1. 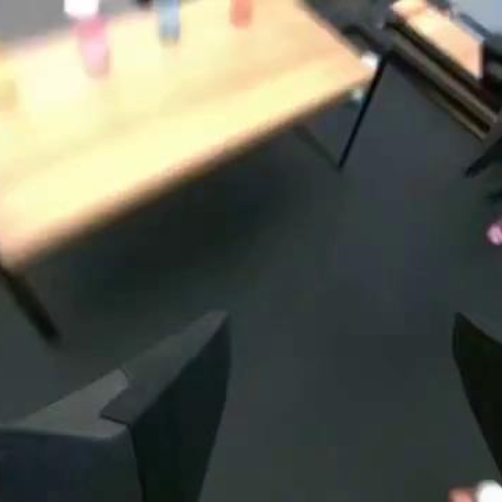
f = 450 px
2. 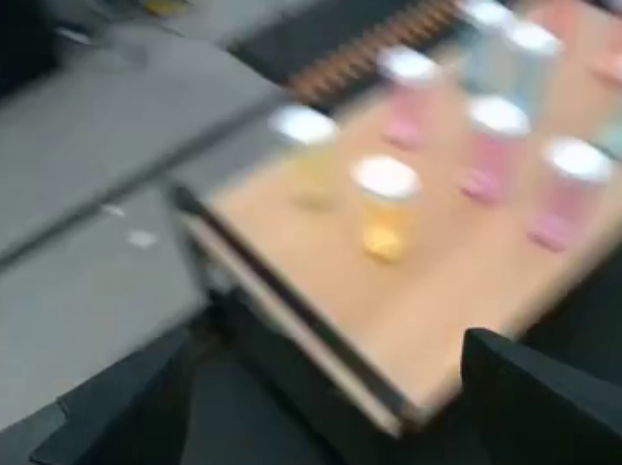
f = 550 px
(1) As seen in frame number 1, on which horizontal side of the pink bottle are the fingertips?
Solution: right
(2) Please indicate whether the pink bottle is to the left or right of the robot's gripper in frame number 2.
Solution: right
